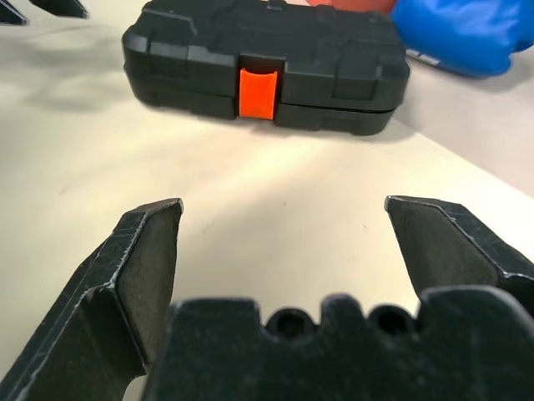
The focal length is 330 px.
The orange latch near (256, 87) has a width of 25 mm.
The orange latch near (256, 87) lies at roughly 225 mm from the camera.
